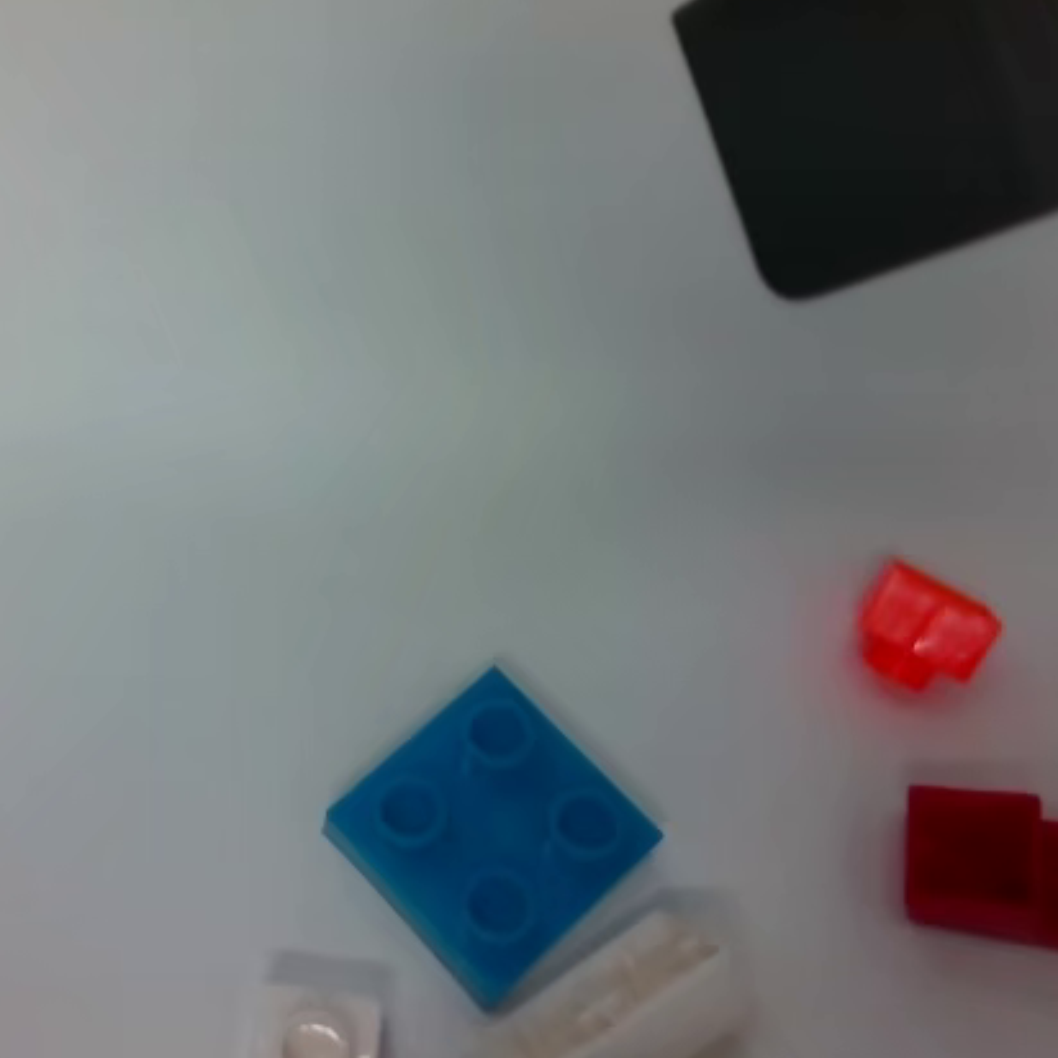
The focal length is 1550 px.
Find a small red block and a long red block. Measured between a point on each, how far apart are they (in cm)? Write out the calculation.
Small red block: pixel (923, 633), depth ≈ 21.0 cm
Long red block: pixel (997, 871), depth ≈ 19.6 cm
Gap in the image plane ≈ 2.9 cm
Depth gap = 21.0 - 19.6 = 1.4 cm
Distance = √(gap in the image plane² + depth gap²) = √(2.9² + 1.4²) = 3.2 cm
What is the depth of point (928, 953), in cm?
20.2
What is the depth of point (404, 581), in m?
0.225
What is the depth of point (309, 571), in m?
0.226
